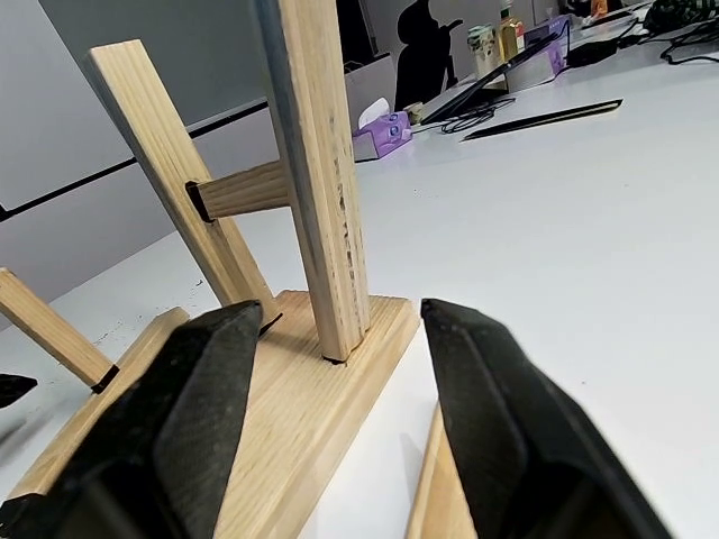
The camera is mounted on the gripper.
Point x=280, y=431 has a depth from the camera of 180 millimeters.
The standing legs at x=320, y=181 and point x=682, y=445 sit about 179 millimeters from each other.
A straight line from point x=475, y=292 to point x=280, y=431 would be 162 millimeters long.
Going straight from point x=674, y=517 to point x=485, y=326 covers 113 millimeters.
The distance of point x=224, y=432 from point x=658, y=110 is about 562 millimeters.
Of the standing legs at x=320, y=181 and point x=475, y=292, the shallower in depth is the standing legs at x=320, y=181.
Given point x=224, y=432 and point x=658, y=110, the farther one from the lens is point x=658, y=110.
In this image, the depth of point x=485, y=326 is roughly 73 millimeters.
